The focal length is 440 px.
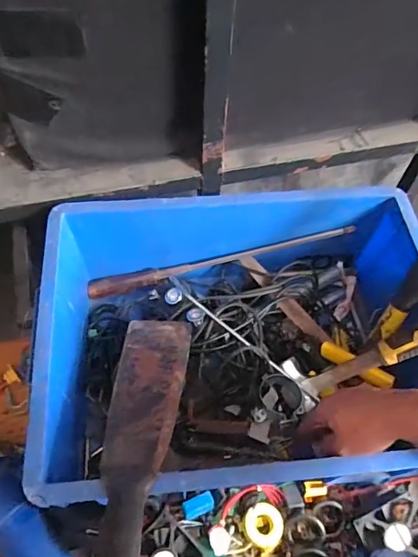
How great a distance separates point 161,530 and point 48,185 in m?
0.463

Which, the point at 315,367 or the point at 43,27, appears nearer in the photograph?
the point at 43,27

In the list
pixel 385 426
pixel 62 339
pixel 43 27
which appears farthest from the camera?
pixel 62 339

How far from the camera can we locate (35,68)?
500 mm

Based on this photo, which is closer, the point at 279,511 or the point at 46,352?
the point at 46,352

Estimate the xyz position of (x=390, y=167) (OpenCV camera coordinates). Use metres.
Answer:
(0.440, -0.269, 1.087)

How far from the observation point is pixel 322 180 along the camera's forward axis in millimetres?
1038

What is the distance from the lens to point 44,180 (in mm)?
608

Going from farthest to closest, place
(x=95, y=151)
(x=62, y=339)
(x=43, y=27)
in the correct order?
1. (x=95, y=151)
2. (x=62, y=339)
3. (x=43, y=27)

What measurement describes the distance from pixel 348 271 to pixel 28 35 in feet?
1.806

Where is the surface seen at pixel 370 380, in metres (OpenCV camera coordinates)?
(0.208, 0.132, 0.569)

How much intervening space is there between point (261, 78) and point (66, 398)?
1.462 ft

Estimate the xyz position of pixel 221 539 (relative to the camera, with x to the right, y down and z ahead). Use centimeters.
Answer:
(1.5, 31.2, 52.2)

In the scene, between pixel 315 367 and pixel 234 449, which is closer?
pixel 234 449

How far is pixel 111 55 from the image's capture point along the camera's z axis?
0.498 m

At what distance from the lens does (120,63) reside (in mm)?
506

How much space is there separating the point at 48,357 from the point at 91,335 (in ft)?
0.611

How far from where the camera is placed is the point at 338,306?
0.709 meters

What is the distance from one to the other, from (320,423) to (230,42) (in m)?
0.407

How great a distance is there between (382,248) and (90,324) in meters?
0.457

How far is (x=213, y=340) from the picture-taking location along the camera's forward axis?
2.006 ft

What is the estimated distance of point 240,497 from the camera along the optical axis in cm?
55.6

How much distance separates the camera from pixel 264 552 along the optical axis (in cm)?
53.1
